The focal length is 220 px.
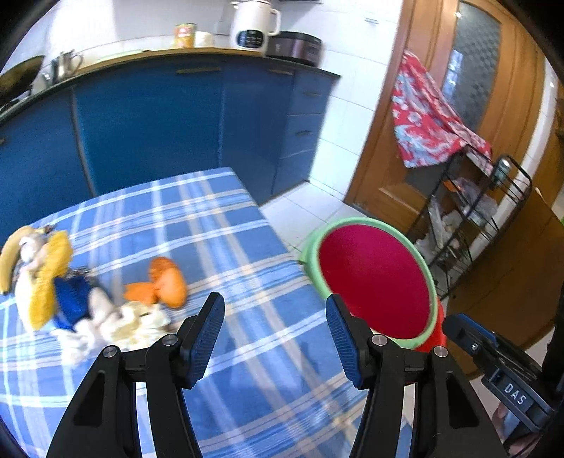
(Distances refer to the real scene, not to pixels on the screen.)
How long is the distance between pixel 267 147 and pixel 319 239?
76.4 cm

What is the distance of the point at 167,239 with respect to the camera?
0.834 ft

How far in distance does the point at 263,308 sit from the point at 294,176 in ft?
3.905

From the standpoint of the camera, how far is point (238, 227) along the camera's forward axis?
290mm

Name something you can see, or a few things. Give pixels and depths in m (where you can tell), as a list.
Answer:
- yellow corn cob [43,296]
- tabletop [226,247]: 0.261 m
- banana peel [11,261]

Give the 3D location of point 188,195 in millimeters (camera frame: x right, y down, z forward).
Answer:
(-144, -74, 327)

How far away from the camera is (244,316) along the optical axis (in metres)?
0.204

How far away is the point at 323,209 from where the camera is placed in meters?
1.306

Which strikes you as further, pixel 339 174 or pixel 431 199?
pixel 339 174

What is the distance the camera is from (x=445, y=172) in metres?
0.810

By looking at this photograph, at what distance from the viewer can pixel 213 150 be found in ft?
2.342

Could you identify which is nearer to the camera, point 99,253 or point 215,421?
point 215,421

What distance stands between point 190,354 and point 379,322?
46.7 cm

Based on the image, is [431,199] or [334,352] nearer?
[334,352]

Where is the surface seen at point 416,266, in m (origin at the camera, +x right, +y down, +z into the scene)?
(0.266, 0.049, 0.351)

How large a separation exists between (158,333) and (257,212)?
225 mm

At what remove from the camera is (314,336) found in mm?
199

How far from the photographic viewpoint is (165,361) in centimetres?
6.0
